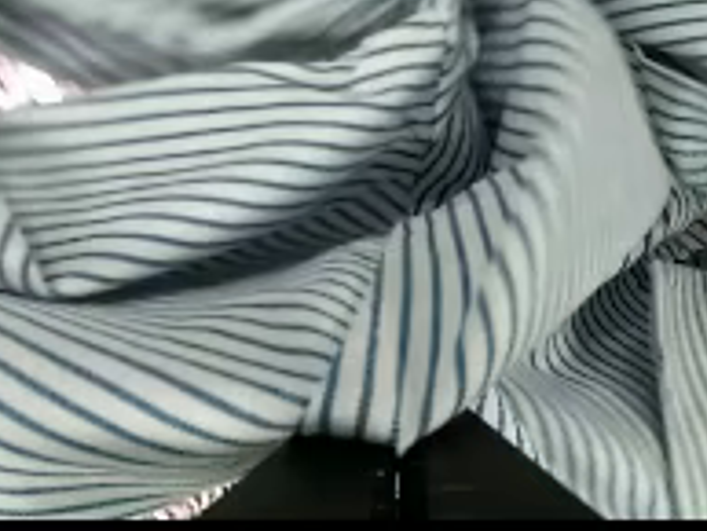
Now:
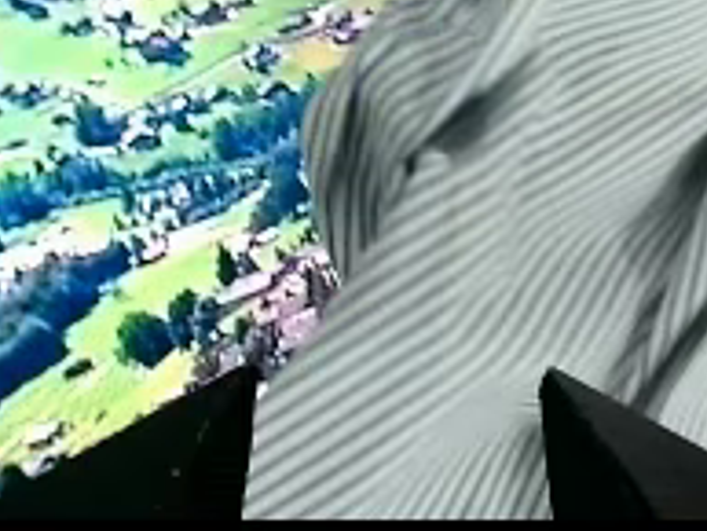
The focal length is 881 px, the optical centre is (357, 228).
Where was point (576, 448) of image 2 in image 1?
on the gripper
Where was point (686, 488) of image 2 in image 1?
on the gripper
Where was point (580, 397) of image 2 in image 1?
on the gripper
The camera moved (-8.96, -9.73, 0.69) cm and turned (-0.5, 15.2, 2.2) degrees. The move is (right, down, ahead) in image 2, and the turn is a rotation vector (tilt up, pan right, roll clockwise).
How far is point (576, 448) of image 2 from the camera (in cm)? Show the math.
In image 1: it moves with the camera, so can't triangulate
Depth by eye ≈ 11.2 cm
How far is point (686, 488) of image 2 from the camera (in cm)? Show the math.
In image 1: it moves with the camera, so can't triangulate
Depth by eye ≈ 10.7 cm
